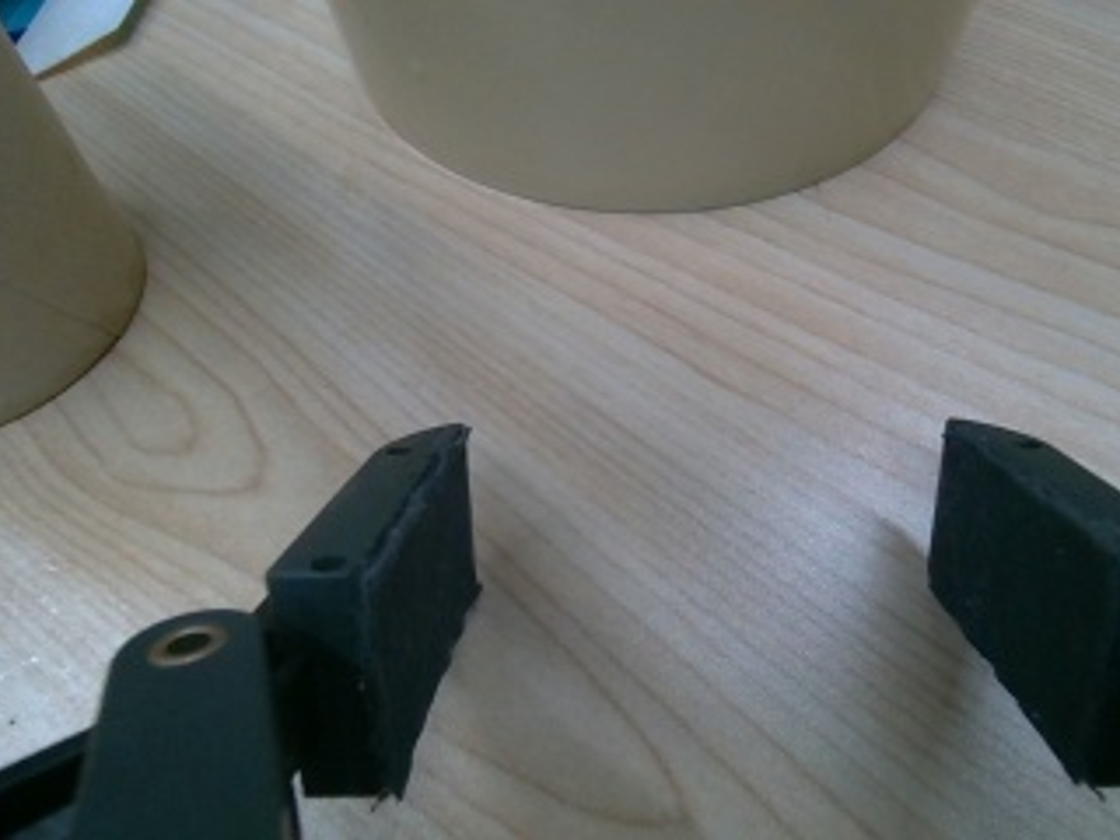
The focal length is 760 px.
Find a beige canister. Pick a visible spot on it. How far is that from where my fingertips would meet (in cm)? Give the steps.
Where the fingertips would meet: at (699, 464), depth: about 11.2 cm
Beige canister: at (600, 103), depth: about 12.1 cm
Ahead = object depth - fingertip depth = 12.1 - 11.2 = 0.9 cm
Right of the fingertips: about -1.5 cm
Down from the fingertips: about -5.7 cm
Straight-line distance = sqrt(ahead^2 + right^2 + down^2) = sqrt(0.9^2 + (-1.5)^2 + (-5.7)^2) = 6.0 cm
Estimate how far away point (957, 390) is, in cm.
12.1
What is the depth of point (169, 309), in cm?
13.0
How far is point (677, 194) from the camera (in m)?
0.136
